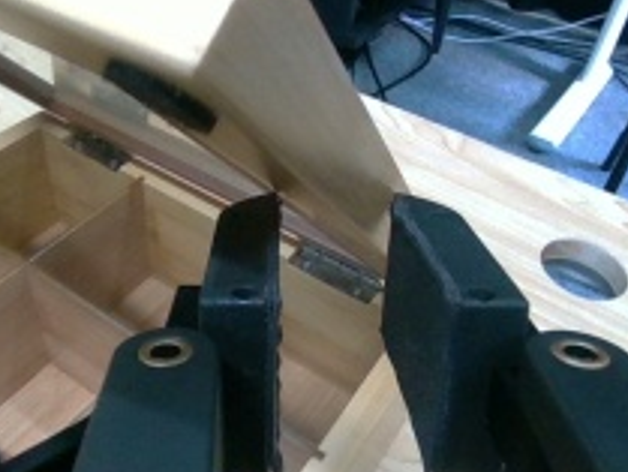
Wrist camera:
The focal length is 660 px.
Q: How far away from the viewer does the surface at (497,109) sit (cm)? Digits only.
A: 167.1
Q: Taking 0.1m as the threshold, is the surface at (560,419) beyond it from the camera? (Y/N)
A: N
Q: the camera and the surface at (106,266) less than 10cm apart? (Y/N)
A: N
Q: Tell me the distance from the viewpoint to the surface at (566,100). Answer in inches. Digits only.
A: 65.2
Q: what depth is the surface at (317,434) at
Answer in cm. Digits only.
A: 29.2
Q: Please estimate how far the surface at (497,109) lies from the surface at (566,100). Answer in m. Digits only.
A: 0.166
